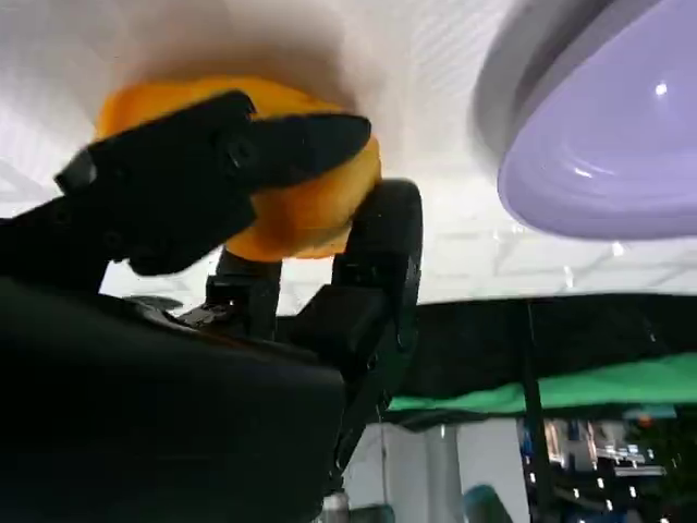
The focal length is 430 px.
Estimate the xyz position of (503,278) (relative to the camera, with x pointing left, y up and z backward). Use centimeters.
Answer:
(-14.0, -1.2, -38.5)

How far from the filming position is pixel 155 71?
14.6cm

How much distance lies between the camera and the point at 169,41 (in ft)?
0.442

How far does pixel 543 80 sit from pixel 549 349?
689 millimetres

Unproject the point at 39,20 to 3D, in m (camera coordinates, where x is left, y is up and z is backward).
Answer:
(0.092, 0.073, -0.126)

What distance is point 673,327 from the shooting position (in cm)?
70.4

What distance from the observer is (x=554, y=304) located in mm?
753

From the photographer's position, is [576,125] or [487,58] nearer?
[487,58]

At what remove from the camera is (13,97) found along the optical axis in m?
0.156

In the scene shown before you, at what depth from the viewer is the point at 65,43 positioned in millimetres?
134

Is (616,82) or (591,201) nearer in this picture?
(616,82)

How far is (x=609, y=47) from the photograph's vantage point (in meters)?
0.108

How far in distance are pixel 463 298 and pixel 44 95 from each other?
38.5cm

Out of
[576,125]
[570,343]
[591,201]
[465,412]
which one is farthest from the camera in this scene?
[465,412]

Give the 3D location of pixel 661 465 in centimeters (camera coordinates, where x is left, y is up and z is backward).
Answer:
(-273.8, -176.2, -370.4)

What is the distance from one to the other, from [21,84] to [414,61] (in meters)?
0.139

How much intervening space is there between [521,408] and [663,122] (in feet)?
2.242

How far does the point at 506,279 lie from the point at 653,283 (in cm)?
15.2

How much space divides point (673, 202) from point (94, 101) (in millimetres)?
271

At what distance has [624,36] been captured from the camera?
106mm

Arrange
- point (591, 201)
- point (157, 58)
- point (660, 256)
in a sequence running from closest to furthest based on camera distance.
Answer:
point (157, 58) < point (591, 201) < point (660, 256)

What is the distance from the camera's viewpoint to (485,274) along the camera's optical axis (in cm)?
37.4

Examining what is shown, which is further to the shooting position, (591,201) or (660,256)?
(660,256)
